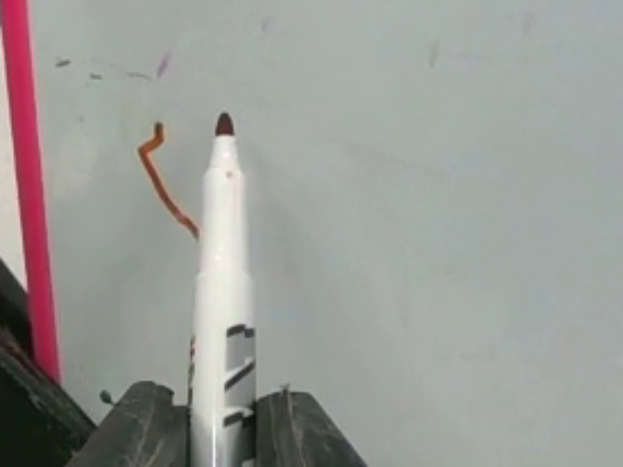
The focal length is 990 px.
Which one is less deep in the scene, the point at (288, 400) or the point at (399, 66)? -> the point at (288, 400)
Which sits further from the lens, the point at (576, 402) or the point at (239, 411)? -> the point at (576, 402)
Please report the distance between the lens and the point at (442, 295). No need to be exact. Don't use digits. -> one hundred ninety-one millimetres
